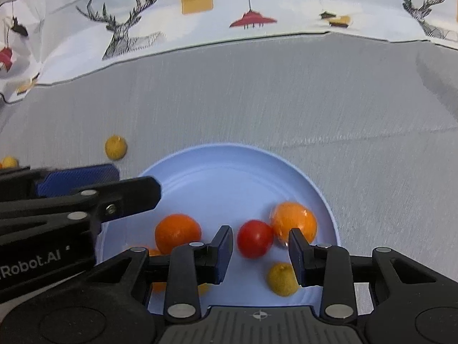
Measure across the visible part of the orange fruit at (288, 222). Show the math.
Real span ≈ 3.6 cm
Endpoints: (270, 224), (316, 221)
Span in the image = √((316 - 270)² + (224 - 221)²) = 46 px
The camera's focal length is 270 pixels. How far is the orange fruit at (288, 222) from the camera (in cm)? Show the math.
Depth = focal length × real span / span in the image = 270 × 3.6 / 46 = 21.1 cm
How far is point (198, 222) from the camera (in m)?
0.237
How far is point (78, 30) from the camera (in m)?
0.418
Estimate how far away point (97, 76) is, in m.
0.369
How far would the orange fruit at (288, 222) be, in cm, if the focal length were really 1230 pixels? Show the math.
Depth = focal length × real span / span in the image = 1230 × 3.6 / 46 = 96.3 cm
